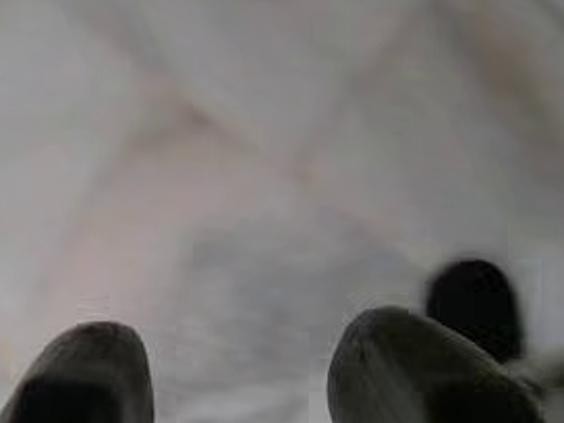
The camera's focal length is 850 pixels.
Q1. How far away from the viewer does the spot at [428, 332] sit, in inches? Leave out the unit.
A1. 3.6

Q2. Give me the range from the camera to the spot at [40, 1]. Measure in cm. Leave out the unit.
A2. 67.2

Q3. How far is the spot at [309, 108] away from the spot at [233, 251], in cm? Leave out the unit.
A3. 12.1

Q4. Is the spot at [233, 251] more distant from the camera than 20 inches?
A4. Yes

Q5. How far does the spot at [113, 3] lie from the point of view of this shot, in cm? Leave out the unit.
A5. 66.0

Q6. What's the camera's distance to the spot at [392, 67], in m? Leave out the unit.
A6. 0.645

